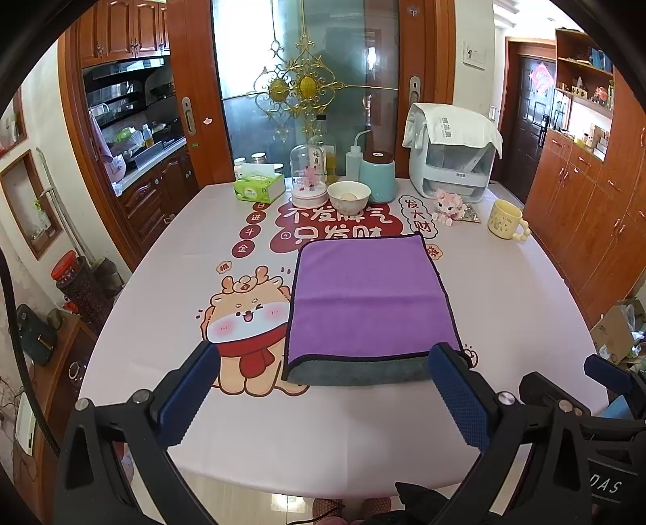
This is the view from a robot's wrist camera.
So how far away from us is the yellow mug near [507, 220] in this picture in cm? About 51.7 centimetres
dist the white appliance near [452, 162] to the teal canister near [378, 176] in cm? About 24.8 centimetres
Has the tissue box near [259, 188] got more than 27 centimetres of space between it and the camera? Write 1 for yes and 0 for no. 1
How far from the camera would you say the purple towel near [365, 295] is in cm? About 44.6 centimetres
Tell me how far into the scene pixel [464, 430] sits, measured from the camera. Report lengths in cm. About 6.7 centimetres
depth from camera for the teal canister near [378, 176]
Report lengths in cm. About 62.2 centimetres
